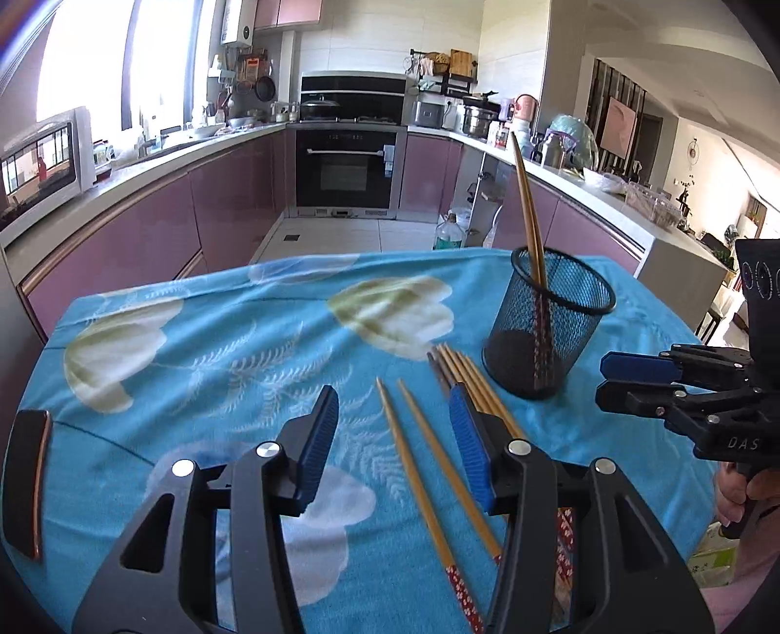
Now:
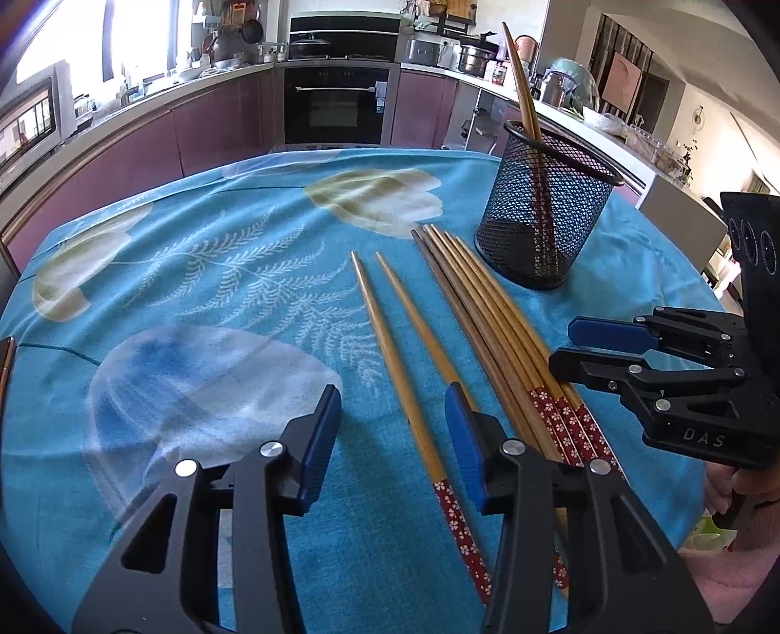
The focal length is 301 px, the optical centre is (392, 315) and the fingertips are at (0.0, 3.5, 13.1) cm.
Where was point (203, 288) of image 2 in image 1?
[247, 407]
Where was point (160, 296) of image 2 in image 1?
[206, 409]
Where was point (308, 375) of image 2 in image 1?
[347, 489]
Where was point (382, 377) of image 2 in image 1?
[406, 490]
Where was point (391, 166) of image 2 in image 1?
[405, 273]
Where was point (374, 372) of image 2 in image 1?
[399, 486]
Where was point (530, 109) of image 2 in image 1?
[534, 224]
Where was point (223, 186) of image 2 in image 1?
[251, 292]
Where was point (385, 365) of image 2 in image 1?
[408, 479]
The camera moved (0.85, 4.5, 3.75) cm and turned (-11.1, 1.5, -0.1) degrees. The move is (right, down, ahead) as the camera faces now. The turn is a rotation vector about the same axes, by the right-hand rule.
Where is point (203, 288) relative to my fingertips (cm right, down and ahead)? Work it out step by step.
Same point in image 1: (247, 407)
Lens distortion: too large to triangulate
Depth ≈ 15.9 cm
Right of the camera ≈ -11.8 cm
Down from the camera ≈ -1.7 cm
Offset = (right, down, depth) - fingertips = (-11.8, -1.7, 15.9) - (0.0, 3.5, 13.1) = (-11.8, -5.2, 2.8) cm
If I closed now, would that point be between the fingertips? no
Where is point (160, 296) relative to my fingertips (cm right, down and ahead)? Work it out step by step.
Same point in image 1: (206, 409)
Lens distortion: too large to triangulate
Depth ≈ 15.0 cm
Right of the camera ≈ -14.9 cm
Down from the camera ≈ -1.2 cm
Offset = (right, down, depth) - fingertips = (-14.9, -1.2, 15.0) - (0.0, 3.5, 13.1) = (-14.9, -4.7, 1.9) cm
If I closed now, would that point be between the fingertips? no
